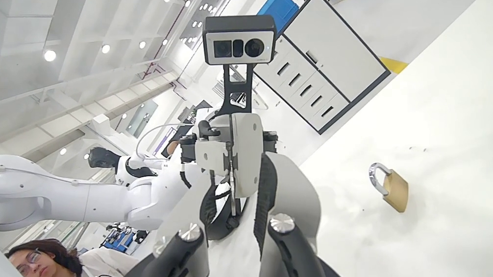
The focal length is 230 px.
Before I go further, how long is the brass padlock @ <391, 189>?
About 63 mm, I think.

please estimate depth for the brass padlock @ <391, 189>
Somewhere near 276 mm.

